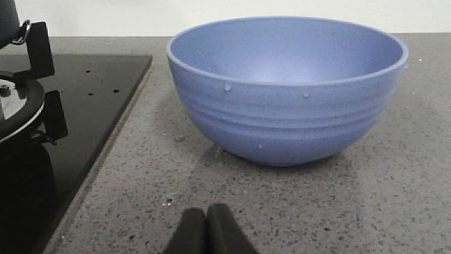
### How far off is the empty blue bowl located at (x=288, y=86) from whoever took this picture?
Estimated at 19.7 centimetres.

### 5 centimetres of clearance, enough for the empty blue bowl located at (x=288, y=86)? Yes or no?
no

